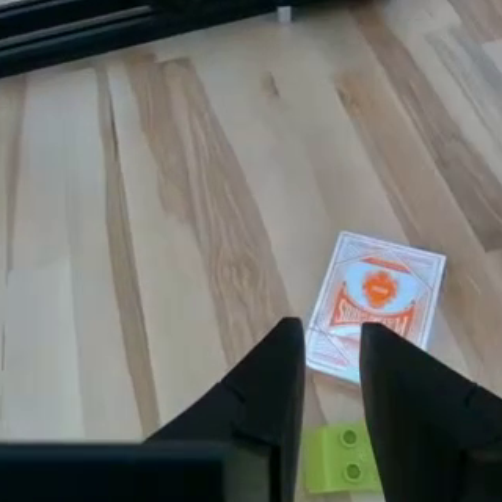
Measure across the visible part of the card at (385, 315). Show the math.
Physical size ≈ 6.4 cm
Opposite edges: (319, 299), (429, 327)
Apparent size = √((429 - 319)² + (327 - 299)²) = 114 px
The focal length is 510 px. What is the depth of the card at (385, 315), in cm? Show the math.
Distance = focal length × physical size / apparent size = 510 × 6.4 / 114 = 28.6 cm
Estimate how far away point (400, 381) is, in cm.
7.8
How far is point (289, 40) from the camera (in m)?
0.446
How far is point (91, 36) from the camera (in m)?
0.443
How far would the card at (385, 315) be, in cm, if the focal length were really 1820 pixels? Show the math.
Distance = focal length × physical size / apparent size = 1820 × 6.4 / 114 = 102.2 cm
